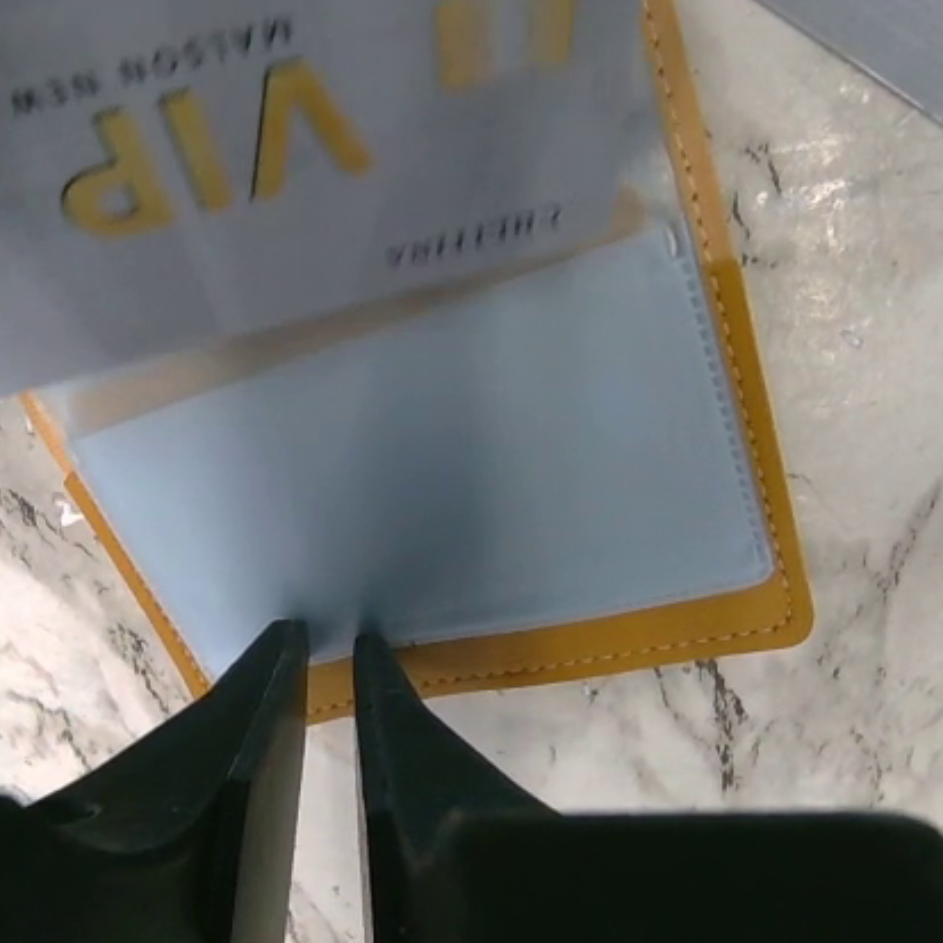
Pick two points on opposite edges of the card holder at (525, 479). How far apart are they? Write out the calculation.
Physical size ~ 10.6 cm
Edges: (69, 484), (745, 312)
Apparent size = sqrt((745 - 69)**2 + (484 - 312)**2) = 698 px
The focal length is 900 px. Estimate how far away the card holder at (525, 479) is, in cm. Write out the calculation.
Distance from the camera = focal length * physical size / apparent size = 900 * 10.6 / 698 = 13.7 cm
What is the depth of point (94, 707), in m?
0.173
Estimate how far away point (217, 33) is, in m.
0.067
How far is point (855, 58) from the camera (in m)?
0.103
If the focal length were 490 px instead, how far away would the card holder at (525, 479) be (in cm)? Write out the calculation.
Distance from the camera = focal length * physical size / apparent size = 490 * 10.6 / 698 = 7.4 cm
